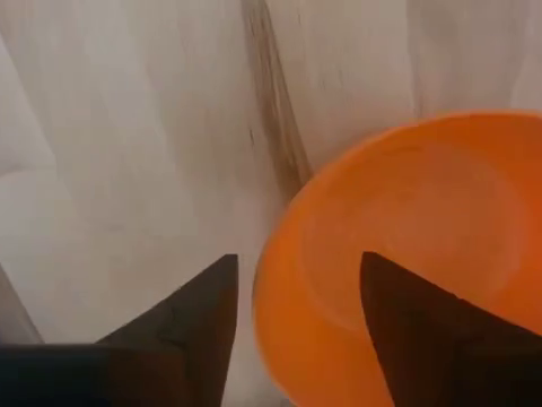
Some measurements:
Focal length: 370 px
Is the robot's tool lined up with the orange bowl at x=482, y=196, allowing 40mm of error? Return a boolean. false
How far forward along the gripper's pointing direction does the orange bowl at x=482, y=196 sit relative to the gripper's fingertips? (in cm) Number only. 2.8
